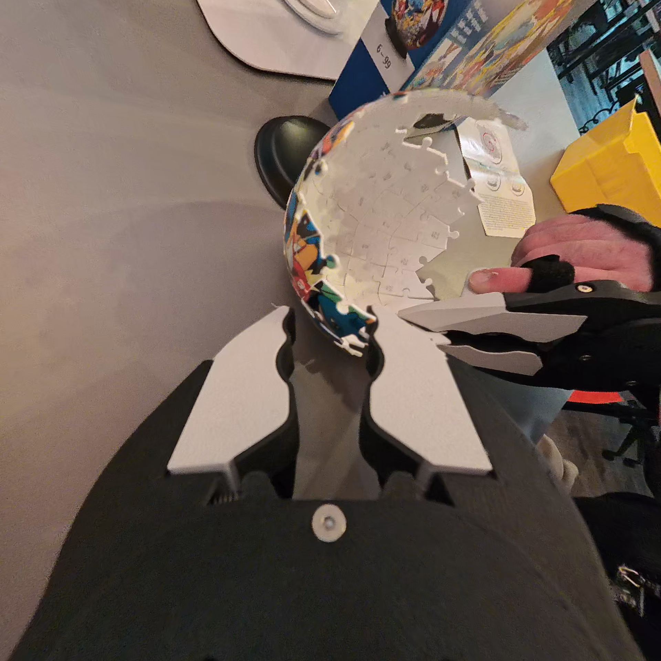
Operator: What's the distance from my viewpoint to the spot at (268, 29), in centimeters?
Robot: 21.8 cm
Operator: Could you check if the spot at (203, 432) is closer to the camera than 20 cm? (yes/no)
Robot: yes
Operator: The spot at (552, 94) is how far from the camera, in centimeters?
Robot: 59.8 cm
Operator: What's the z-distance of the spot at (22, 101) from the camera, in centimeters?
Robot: 13.4 cm
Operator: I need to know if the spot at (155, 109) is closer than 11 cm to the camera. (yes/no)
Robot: no
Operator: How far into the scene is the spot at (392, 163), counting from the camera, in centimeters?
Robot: 15.3 cm
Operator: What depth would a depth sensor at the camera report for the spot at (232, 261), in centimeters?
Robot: 17.1 cm
